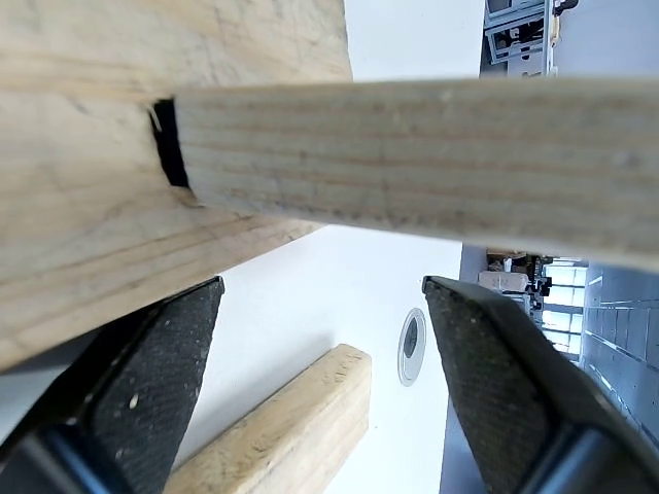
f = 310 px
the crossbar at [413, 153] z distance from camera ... 4 centimeters
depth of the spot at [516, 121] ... 4 centimeters
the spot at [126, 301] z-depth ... 6 centimeters
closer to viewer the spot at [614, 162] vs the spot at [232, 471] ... The spot at [614, 162]
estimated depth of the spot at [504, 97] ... 4 centimeters
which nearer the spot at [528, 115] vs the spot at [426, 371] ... The spot at [528, 115]
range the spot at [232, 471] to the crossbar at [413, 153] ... 10 centimeters
